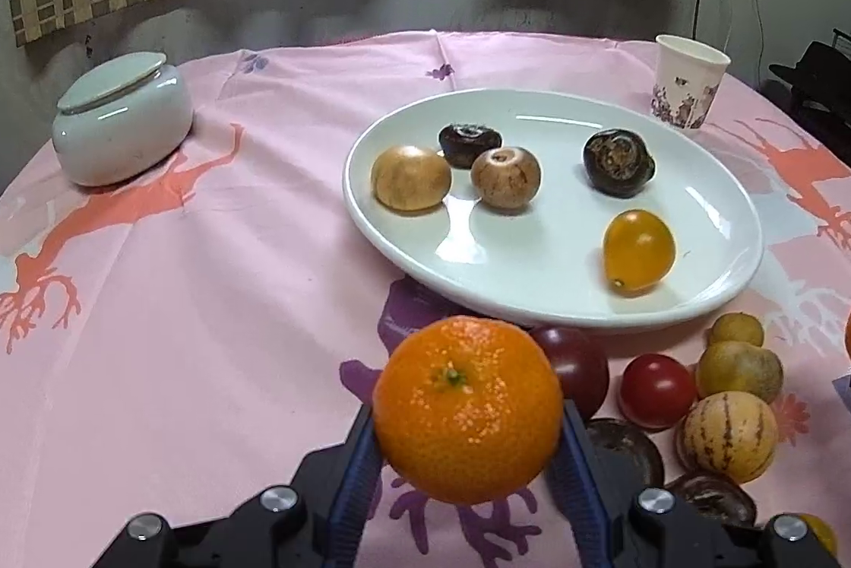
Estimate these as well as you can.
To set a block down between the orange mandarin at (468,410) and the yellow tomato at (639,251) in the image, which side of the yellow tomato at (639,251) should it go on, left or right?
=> Left.
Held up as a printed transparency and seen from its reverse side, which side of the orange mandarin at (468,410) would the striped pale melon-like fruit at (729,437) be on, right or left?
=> Left.
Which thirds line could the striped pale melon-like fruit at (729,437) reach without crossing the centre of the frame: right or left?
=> Right.
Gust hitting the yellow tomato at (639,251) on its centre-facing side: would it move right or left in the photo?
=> Right.
